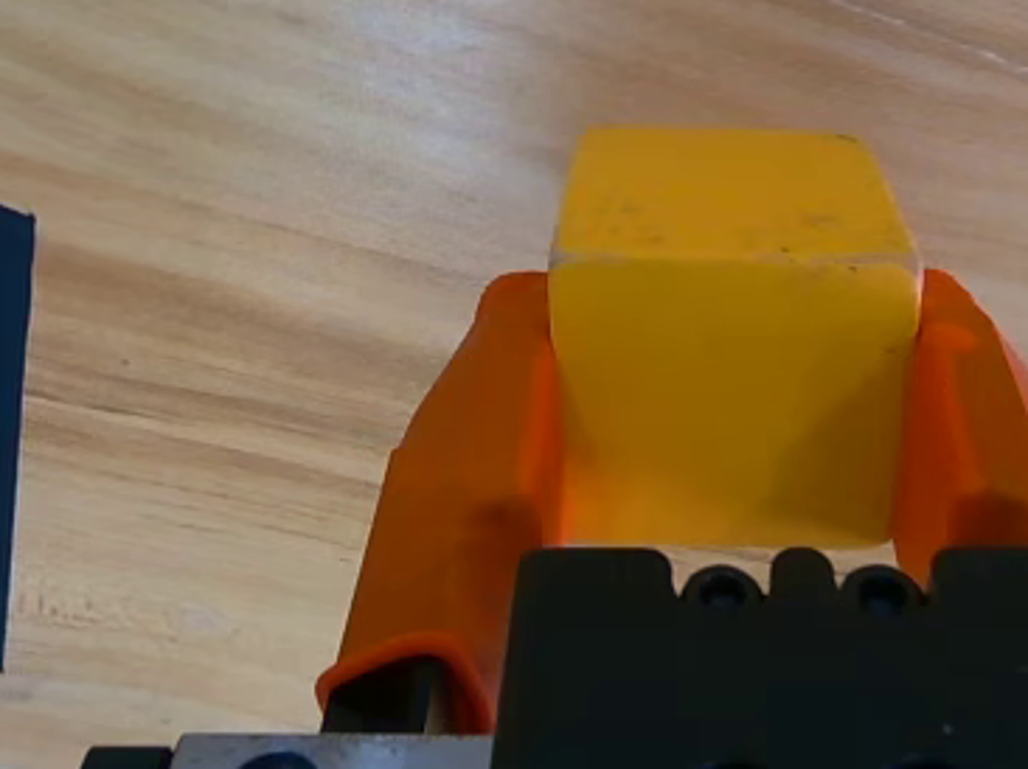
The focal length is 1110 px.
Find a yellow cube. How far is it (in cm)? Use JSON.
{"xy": [737, 268], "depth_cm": 11.9}
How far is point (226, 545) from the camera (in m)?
0.204
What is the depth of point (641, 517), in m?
0.135
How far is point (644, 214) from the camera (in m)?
0.126
